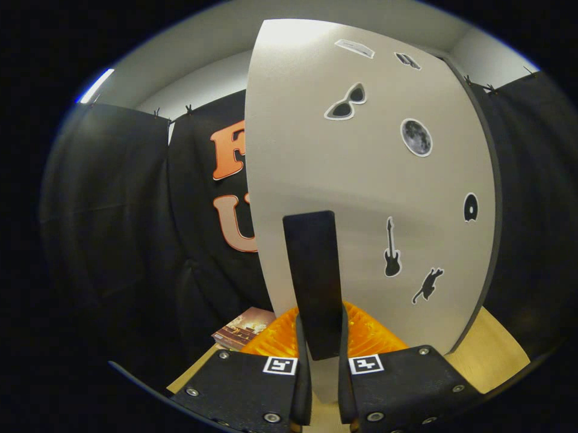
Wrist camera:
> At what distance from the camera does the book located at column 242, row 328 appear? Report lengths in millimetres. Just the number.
560
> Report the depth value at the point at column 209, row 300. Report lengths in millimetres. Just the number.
918
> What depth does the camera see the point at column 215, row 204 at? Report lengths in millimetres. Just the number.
986
